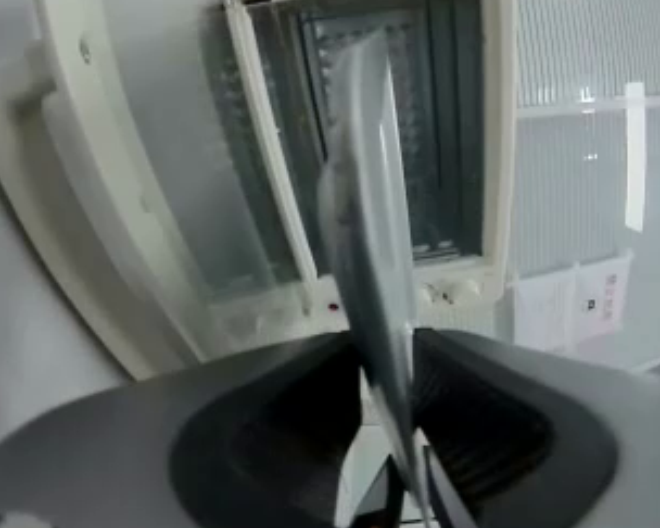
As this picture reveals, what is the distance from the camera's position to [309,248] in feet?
1.272

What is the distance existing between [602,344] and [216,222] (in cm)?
138.4

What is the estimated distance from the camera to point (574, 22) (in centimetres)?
59.5

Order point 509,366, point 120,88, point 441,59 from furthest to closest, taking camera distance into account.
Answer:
1. point 441,59
2. point 120,88
3. point 509,366

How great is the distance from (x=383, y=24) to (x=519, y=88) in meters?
0.558

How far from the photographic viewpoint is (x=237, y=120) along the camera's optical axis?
277mm

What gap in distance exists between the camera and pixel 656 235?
821 mm

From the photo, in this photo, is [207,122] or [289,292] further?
[289,292]

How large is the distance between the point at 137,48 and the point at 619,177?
119.7cm

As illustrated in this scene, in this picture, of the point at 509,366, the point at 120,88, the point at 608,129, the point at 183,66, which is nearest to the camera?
the point at 509,366

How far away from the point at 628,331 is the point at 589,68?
994 millimetres

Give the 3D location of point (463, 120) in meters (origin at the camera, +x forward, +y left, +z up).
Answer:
(0.314, -0.147, 0.154)

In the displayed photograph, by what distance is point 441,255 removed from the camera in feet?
1.275

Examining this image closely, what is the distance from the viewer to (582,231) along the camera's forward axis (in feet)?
2.805

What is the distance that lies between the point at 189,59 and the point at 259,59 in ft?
0.232

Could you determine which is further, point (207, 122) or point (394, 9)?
point (394, 9)

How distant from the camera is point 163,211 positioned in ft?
0.648

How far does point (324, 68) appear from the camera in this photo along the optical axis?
427mm

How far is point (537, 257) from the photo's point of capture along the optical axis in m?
0.910

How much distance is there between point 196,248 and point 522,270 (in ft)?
3.233

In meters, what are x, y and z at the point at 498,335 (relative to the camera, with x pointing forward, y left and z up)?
(1.044, -0.557, -0.265)

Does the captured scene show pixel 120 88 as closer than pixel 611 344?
Yes

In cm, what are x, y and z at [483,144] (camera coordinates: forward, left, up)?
(28.6, -15.3, 11.5)
